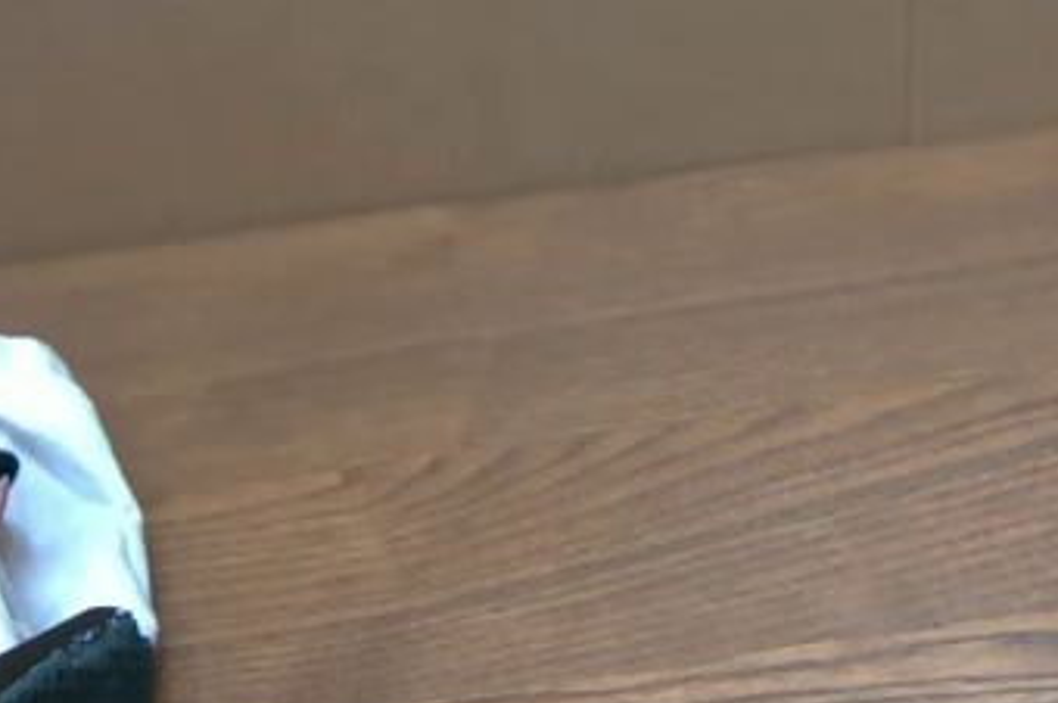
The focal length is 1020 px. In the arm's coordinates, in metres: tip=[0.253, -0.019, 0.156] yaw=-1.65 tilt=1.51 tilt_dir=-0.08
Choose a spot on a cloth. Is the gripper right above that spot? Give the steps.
Cloth: pixel (57, 567)
Where the gripper would land: below the picture
Gap right in the picture ≈ -0.206 m
Gap up in the picture ≈ 0.181 m
Picture right, in the arm's axes = (cos(yaw), sin(yaw)) = (cos(-1.65), sin(-1.65)) = (-0.079, -0.997)
Picture up, in the arm's axes = (-sin(yaw), cos(yaw)) = (0.997, -0.079)
Move = gap right × picture right + gap up × picture up = -0.206 × (-0.079, -0.997) + 0.181 × (0.997, -0.079) = (0.197, 0.191) m
Target = tip + move = (0.253, -0.019) + (0.197, 0.191) = (0.450, 0.172) m
Distance to move = √(0.197² + 0.191²) = 0.274 m
Lined up (within 0.02 m)? 0.274 ≥ 0.02, so no
